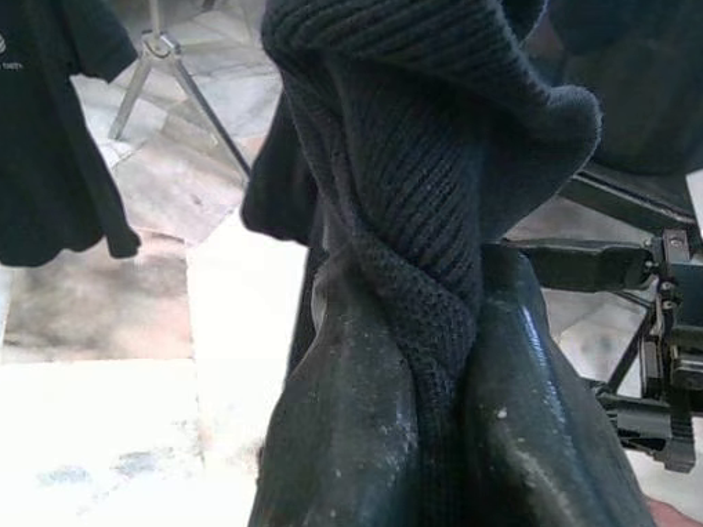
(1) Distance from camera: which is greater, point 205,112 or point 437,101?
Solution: point 205,112
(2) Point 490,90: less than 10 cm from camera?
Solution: yes
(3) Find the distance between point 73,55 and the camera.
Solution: 69 cm
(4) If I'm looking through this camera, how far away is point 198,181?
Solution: 127 cm
